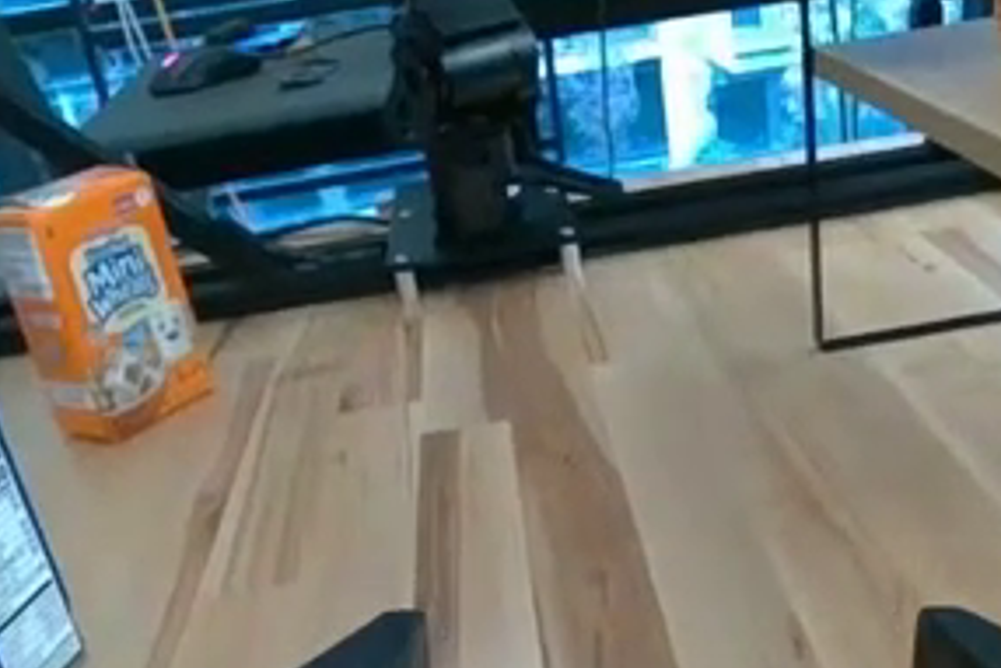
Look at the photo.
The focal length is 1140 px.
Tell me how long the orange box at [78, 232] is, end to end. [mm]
130 mm or so.
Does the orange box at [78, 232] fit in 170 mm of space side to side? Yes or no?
Yes.
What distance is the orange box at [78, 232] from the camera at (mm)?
I'd estimate 554 mm.
